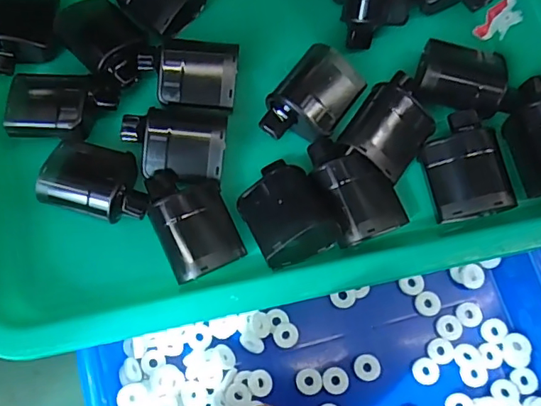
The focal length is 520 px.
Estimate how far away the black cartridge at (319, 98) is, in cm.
28.1
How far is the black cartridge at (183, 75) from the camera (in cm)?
28.7
